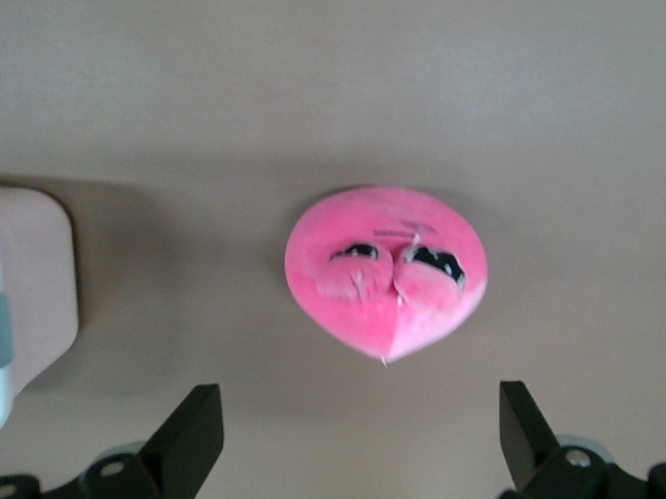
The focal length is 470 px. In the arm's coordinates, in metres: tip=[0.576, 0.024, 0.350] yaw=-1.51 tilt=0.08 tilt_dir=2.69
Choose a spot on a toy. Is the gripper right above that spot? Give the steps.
Toy: at (388, 278)
Going straight down, the gripper lands at: (384, 255)
Gap right in the image: about 0.002 m
Gap up in the image: about -0.015 m
Image right, in the arm's axes = (cos(yaw), sin(yaw)) = (cos(-1.51), sin(-1.51)) = (0.061, -0.998)
Image up, in the arm's axes = (-sin(yaw), cos(yaw)) = (0.998, 0.061)
Move = gap right * image right + gap up * image up = 0.002 * (0.061, -0.998) + (-0.015) * (0.998, 0.061) = (-0.015, -0.003) m
New position = tip + move = (0.576, 0.024) + (-0.015, -0.003) = (0.561, 0.021) m
Distance to move = sqrt((-0.015)^2 + (-0.003)^2) = 0.015 m
Lined up (within 0.02 m)? 0.015 < 0.02, so yes
